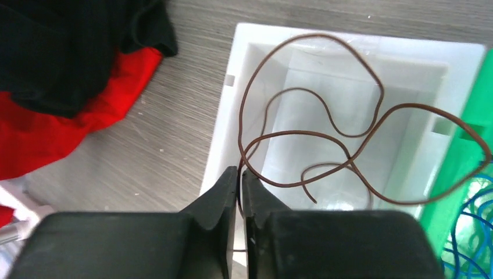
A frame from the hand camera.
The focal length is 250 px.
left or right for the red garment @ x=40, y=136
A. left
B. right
A.
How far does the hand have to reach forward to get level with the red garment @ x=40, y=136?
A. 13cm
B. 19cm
A.
